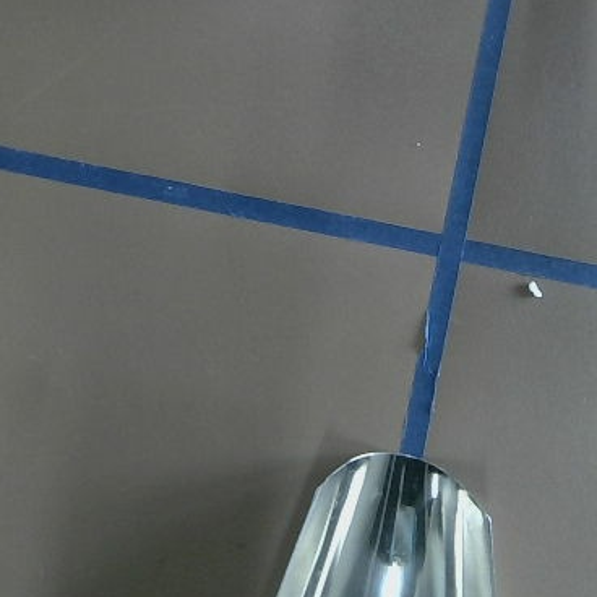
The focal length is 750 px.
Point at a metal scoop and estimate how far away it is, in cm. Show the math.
Pixel: (393, 549)
Opposite edges: (297, 541), (490, 541)
Span in the image = 490 - 297 = 193 px
Physical span: about 7.7 cm
Distance from the camera = focal length * physical span / span in the image = 750 * 7.7 / 193 = 29.9 cm
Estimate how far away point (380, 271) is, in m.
0.319
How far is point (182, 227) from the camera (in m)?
0.318
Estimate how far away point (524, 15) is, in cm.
33.0
